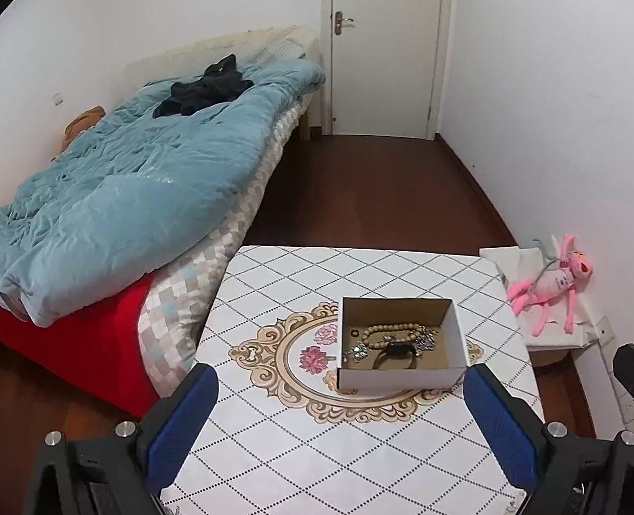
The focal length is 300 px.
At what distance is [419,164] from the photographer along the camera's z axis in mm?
1881

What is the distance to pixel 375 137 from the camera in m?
2.249

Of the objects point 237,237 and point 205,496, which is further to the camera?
point 237,237

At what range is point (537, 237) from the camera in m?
0.966

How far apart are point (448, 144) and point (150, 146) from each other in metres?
1.951

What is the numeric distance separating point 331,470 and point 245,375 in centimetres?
18.7

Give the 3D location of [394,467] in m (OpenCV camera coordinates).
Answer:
(0.095, 0.265, 0.302)

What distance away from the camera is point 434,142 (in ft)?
7.246

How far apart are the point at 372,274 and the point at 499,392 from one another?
0.477 meters

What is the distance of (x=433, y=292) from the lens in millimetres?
513

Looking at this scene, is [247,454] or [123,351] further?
[123,351]

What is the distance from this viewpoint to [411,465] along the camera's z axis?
300 millimetres

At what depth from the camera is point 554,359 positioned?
0.697m

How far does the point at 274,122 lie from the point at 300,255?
0.802m

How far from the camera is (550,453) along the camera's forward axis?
48 millimetres

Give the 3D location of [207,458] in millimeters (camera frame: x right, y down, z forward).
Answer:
(-154, 263, 315)

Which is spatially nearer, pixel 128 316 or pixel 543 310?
pixel 128 316
